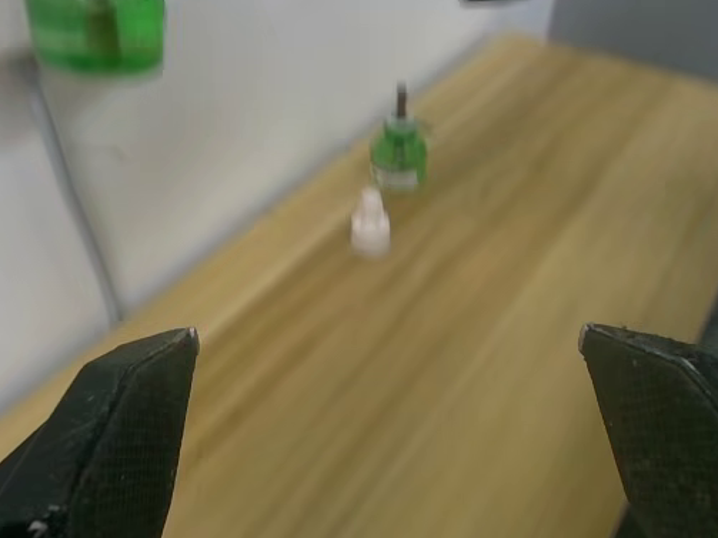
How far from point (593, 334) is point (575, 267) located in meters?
0.337

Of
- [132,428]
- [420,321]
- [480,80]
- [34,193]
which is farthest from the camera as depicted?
[480,80]

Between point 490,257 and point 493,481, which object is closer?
point 493,481

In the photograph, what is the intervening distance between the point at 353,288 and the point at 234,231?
115mm

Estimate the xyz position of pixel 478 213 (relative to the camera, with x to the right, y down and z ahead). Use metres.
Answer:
(0.097, -0.045, 0.468)

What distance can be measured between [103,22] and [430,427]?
10.09 inches

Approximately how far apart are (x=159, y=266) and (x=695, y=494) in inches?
15.02

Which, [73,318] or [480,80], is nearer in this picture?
[73,318]

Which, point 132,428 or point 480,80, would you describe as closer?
point 132,428

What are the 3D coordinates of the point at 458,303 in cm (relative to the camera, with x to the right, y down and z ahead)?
(6.9, 2.4, 39.8)

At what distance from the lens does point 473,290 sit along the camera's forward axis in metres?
0.407

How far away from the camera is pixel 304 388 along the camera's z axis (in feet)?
1.160

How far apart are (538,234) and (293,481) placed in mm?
264

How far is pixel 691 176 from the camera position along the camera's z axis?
492mm

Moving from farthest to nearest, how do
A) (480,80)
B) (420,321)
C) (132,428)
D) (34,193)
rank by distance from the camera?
(480,80), (420,321), (34,193), (132,428)

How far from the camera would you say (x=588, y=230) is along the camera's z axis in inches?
17.58

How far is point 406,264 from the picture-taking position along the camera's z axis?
1.409 feet

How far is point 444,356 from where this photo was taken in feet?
1.200

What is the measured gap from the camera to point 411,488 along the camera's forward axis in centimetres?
30.3

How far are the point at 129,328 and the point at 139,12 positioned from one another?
9.48 inches

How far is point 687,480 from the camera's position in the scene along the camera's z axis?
0.241 ft

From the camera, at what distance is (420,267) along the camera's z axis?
427mm

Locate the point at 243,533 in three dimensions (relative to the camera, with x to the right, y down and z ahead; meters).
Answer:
(-0.061, 0.138, 0.290)
